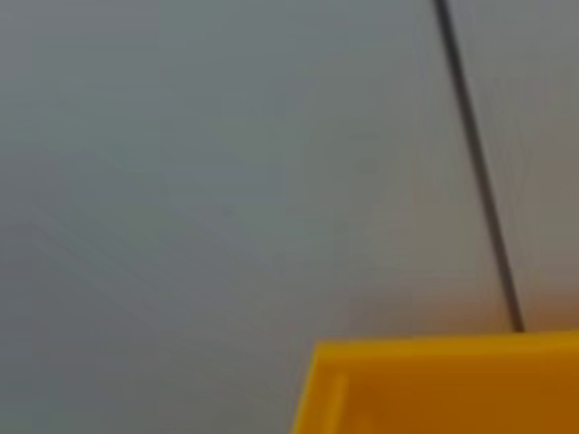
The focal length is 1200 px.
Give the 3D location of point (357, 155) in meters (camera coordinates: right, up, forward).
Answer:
(0.020, 0.018, 0.346)

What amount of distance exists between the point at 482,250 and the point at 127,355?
14.5cm

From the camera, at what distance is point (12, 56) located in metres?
0.361

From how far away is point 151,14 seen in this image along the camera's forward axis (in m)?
0.337

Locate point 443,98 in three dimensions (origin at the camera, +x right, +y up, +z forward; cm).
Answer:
(4.2, 3.2, 32.5)

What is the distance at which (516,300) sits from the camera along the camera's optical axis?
14.66 inches

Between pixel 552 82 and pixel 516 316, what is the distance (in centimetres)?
8.9

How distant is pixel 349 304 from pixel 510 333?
0.168ft

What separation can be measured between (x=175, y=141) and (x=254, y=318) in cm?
7.2

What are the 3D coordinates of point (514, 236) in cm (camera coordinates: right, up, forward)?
(6.7, -0.6, 35.7)

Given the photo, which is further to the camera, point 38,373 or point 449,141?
point 38,373

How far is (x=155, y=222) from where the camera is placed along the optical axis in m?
0.387

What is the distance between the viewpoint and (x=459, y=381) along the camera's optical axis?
35.9 cm

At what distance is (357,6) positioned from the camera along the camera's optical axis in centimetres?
31.5

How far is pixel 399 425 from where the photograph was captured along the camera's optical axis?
0.374 metres

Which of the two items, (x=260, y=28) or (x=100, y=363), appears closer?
(x=260, y=28)

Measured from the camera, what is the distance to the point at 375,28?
1.042 ft

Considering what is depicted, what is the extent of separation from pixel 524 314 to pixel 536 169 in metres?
0.057

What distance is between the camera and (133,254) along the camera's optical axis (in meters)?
0.400

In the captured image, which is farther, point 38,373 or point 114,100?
point 38,373

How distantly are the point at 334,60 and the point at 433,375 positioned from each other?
0.330ft
